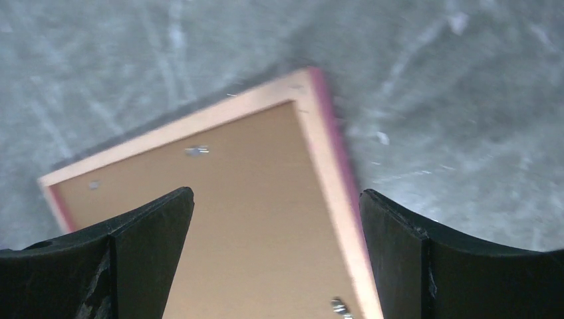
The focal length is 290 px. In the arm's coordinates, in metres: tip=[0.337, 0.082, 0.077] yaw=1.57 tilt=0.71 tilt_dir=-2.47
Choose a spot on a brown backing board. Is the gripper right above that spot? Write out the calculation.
Brown backing board: pixel (265, 268)
Spot straight below the gripper: (322, 159)
Offset right in the picture ≈ -0.055 m
Offset up in the picture ≈ -0.119 m
Picture right, in the arm's axes = (cos(yaw), sin(yaw)) = (cos(1.57), sin(1.57)) = (0.001, 1.000)
Picture up, in the arm's axes = (-sin(yaw), cos(yaw)) = (-1.000, 0.001)
Move = offset right · picture right + offset up · picture up = -0.055 · (0.001, 1.000) + (-0.119) · (-1.000, 0.001) = (0.119, -0.055) m
Goal = tip + move = (0.337, 0.082) + (0.119, -0.055) = (0.456, 0.027) m
Length of the move = √(0.119² + (-0.055)²) = 0.131 m
Lined up (within 0.02 m)? 0.131 ≥ 0.02, so no
